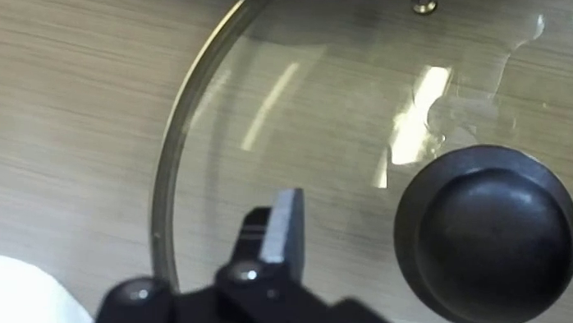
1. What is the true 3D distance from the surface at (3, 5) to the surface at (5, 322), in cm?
It's about 14.4 cm.
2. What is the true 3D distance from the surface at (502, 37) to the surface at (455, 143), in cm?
It's about 4.8 cm.
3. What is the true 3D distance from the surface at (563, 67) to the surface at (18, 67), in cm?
It's about 24.1 cm.
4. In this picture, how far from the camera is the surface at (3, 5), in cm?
Somewhere near 28.3 cm.
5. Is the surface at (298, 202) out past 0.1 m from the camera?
yes
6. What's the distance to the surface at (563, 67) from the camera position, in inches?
Estimated at 9.0 in.
